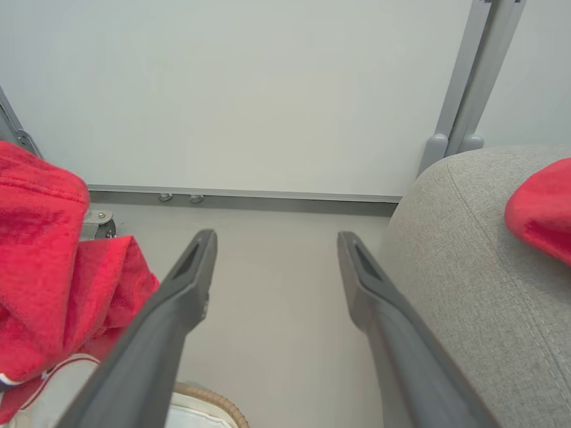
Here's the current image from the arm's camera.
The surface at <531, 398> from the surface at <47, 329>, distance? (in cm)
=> Roughly 29.7 cm.
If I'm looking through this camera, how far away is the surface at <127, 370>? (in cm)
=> That's 5.9 cm.
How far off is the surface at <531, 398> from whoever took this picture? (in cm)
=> It's about 19.2 cm away.
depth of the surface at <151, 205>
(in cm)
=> It's 84.4 cm away.
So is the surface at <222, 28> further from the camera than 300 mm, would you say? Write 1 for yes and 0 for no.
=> 1
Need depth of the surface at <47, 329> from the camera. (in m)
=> 0.167 m or so.
